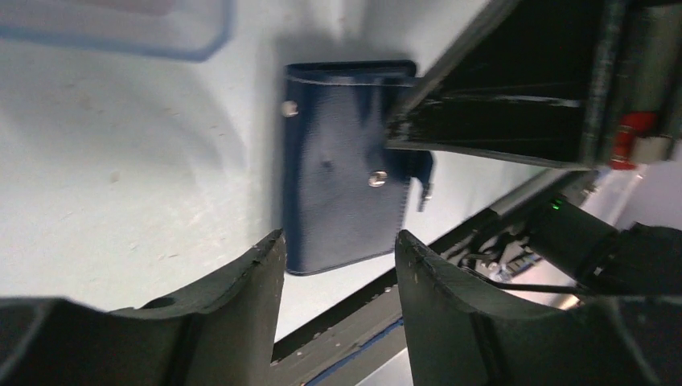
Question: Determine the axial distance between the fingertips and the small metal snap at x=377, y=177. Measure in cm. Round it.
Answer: 4

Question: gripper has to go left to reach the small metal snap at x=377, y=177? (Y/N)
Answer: N

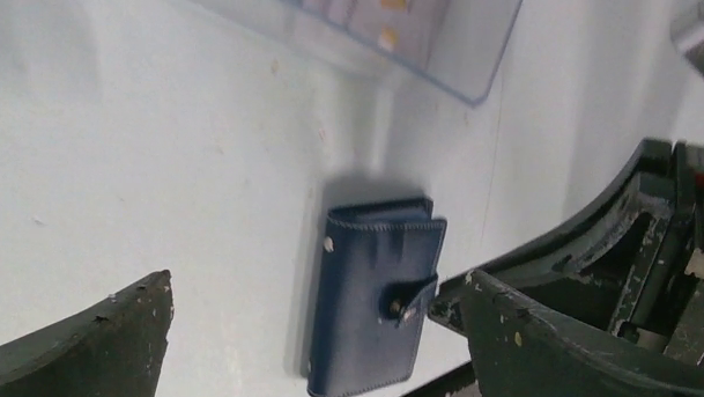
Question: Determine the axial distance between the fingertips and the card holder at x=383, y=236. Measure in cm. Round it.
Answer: 8

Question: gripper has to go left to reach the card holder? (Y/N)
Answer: N

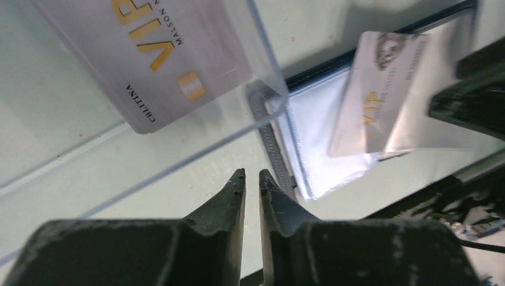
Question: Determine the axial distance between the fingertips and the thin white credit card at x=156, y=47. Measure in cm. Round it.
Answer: 1

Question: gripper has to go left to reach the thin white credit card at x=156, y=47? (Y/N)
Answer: Y

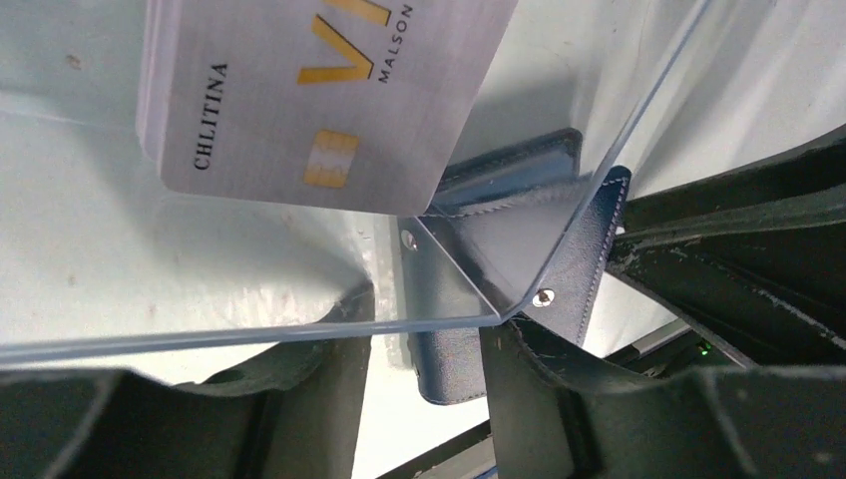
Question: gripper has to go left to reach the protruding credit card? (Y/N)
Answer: Y

